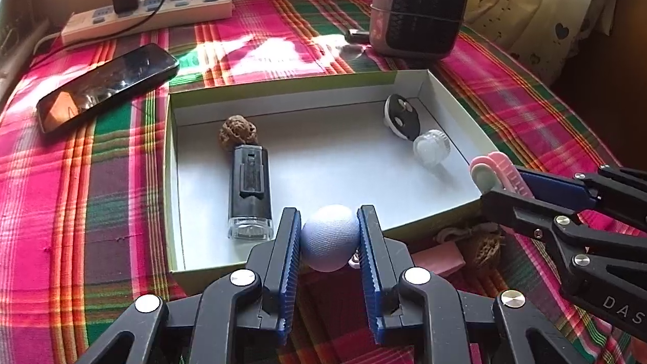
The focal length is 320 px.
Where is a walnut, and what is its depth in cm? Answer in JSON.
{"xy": [238, 133], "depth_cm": 21.6}
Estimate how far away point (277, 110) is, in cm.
26.8
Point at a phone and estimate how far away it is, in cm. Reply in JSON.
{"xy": [106, 87], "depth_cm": 25.3}
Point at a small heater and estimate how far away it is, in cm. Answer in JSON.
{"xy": [420, 12], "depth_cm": 33.3}
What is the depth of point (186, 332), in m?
0.061
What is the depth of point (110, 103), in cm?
24.7
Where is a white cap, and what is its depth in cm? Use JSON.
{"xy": [431, 147], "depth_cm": 23.8}
